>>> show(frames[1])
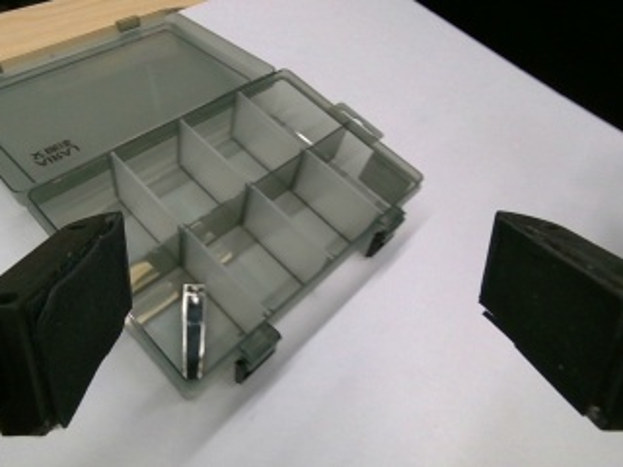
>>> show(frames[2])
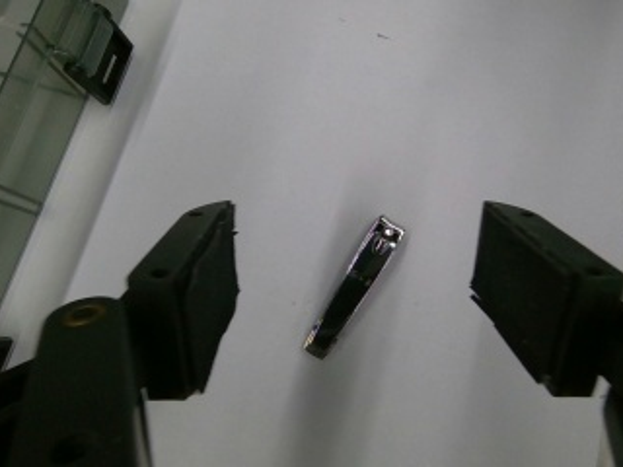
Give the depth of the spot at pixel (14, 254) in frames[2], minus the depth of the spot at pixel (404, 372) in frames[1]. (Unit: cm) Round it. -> -9 cm
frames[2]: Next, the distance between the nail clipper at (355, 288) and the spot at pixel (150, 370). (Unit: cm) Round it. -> roughly 9 cm
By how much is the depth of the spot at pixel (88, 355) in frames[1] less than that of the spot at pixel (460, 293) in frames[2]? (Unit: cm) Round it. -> 8 cm
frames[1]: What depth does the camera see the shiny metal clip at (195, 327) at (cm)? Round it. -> roughly 22 cm
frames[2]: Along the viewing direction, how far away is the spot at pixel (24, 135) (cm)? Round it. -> roughly 14 cm
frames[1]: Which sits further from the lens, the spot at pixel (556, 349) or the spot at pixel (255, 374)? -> the spot at pixel (255, 374)
